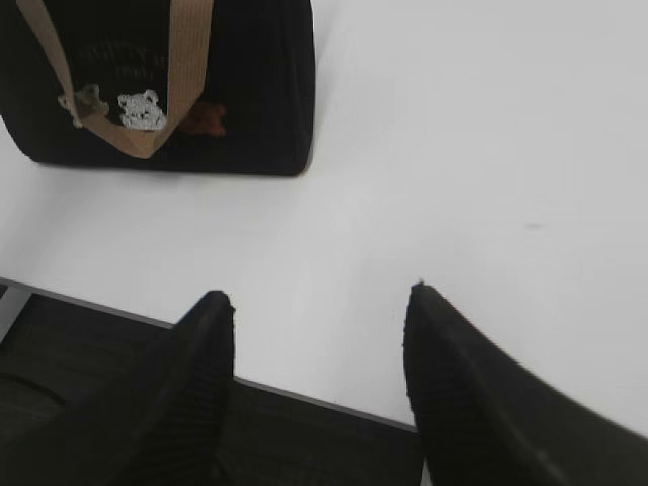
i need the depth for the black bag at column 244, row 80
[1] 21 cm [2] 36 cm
[2]
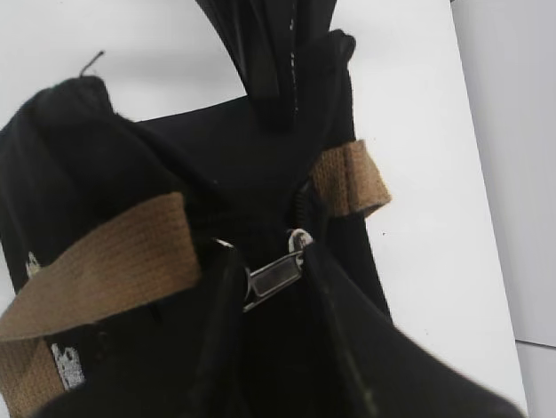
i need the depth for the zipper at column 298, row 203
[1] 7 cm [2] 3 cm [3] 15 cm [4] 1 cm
[3]
